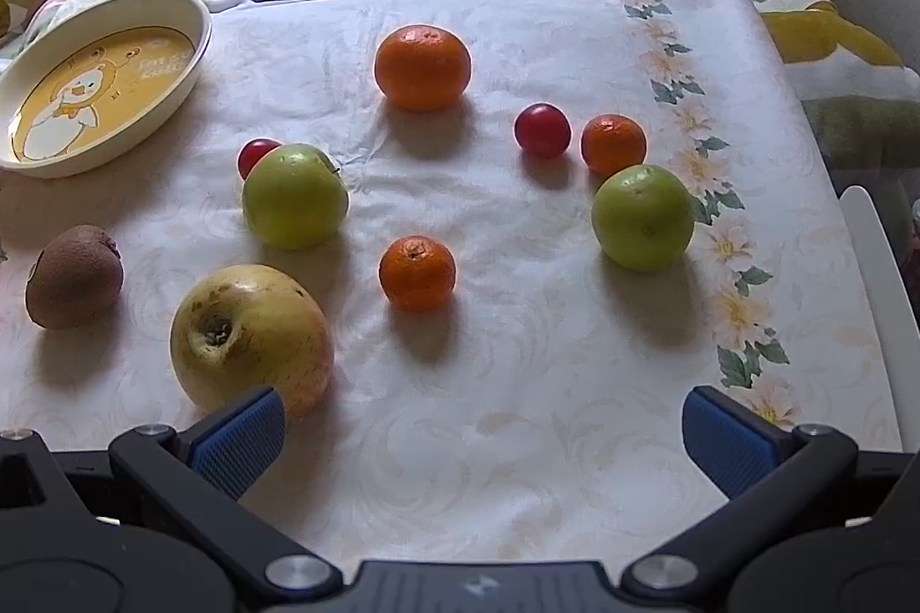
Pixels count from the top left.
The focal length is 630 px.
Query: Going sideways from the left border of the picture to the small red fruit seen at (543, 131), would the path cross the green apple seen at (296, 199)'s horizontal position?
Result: yes
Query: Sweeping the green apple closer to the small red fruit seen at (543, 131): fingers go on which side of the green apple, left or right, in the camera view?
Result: left
